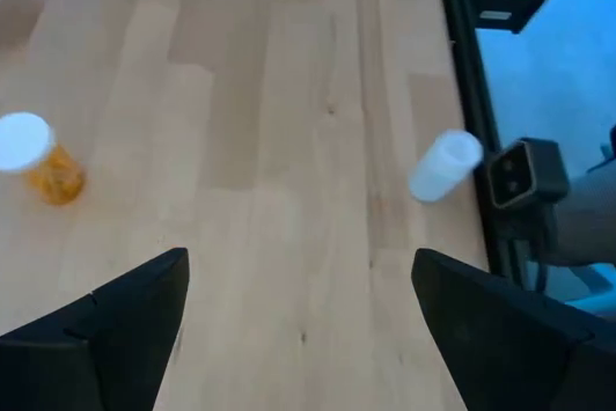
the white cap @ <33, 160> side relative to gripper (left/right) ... left
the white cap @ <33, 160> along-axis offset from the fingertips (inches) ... 5.7
